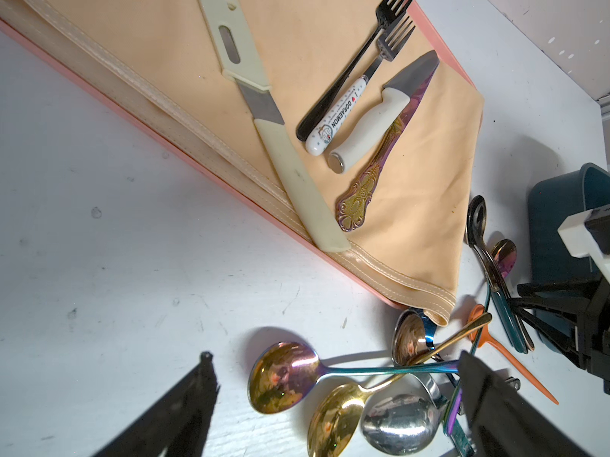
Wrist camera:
what depth is the peach cloth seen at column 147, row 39 at
I'd estimate 6.0 inches.

Under 6 inches from my fingertips to the spoon seen at column 336, row 419?
Yes.

tool tip to the white-handled knife seen at column 229, row 29, in tool frame
Move 2.9 inches left, 4.7 inches up and 5.8 inches forward.

Please give the horizontal and the vertical move that line up the jaws with the peach cloth.
Slide 4.4 inches left and 4.4 inches up.

